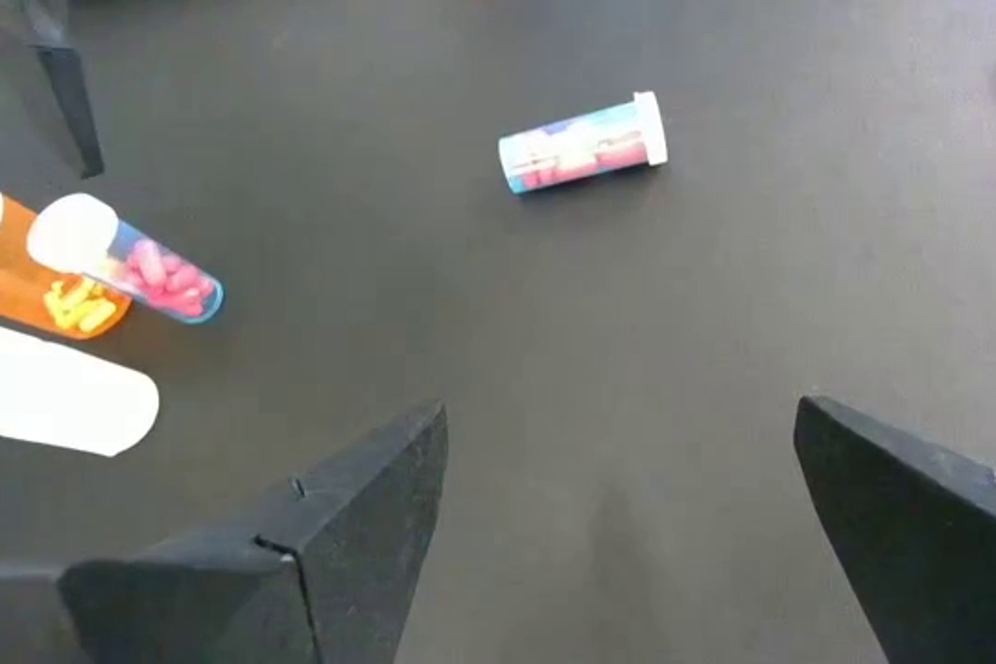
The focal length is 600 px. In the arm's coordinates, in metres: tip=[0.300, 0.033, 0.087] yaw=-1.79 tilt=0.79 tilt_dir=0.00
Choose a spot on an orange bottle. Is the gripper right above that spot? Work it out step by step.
Orange bottle: pixel (43, 297)
Spot straight below the gripper: (673, 499)
Error right in the picture: about -0.242 m
Error up in the picture: about 0.078 m
Picture right, in the arm's axes = (cos(yaw), sin(yaw)) = (cos(-1.79), sin(-1.79)) = (-0.217, -0.976)
Picture up, in the arm's axes = (-sin(yaw), cos(yaw)) = (0.976, -0.217)
Move = error right * picture right + error up * picture up = -0.242 * (-0.217, -0.976) + 0.078 * (0.976, -0.217) = (0.129, 0.219) m
New position = tip + move = (0.300, 0.033) + (0.129, 0.219) = (0.429, 0.252) m
Length of the move = sqrt(0.129^2 + 0.219^2) = 0.254 m
Lined up (within 0.02 m)? 0.254 >= 0.02, so no
